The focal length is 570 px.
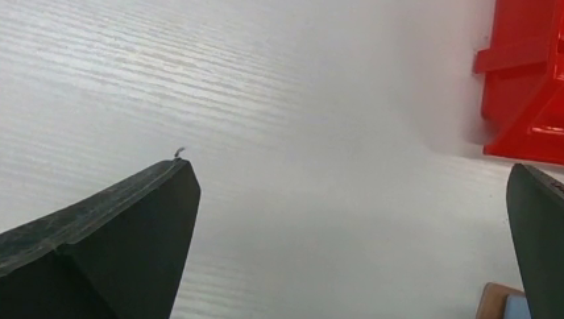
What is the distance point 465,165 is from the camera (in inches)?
13.24

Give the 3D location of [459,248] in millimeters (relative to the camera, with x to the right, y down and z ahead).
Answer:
(107, 53, 336)

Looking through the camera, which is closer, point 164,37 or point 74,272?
point 74,272

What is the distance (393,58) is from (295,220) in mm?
107

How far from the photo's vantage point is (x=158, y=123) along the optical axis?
11.66 inches

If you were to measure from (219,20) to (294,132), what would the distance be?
0.07 metres

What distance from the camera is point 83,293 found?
0.10 meters

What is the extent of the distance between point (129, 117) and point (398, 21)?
15.6 cm

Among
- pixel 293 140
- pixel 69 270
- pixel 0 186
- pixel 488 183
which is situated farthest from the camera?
pixel 488 183

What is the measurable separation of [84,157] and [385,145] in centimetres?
15.6

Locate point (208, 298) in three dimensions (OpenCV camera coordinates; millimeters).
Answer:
(-35, 70, 305)

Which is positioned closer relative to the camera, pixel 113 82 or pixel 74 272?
pixel 74 272

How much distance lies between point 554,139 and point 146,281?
0.26 m

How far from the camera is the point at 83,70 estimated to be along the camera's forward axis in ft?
0.94

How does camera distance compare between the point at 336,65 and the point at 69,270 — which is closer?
the point at 69,270

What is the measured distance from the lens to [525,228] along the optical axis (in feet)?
0.41

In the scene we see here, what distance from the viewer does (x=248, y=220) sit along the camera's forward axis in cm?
30.8

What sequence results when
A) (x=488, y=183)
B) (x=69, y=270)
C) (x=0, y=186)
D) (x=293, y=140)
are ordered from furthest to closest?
(x=488, y=183), (x=293, y=140), (x=0, y=186), (x=69, y=270)

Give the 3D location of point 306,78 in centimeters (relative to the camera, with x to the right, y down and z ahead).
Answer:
(1.4, -4.4, 31.2)

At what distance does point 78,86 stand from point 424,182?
0.19 m

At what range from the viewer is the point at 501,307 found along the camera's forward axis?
343mm

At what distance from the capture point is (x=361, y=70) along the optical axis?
1.048ft

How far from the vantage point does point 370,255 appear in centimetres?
32.4
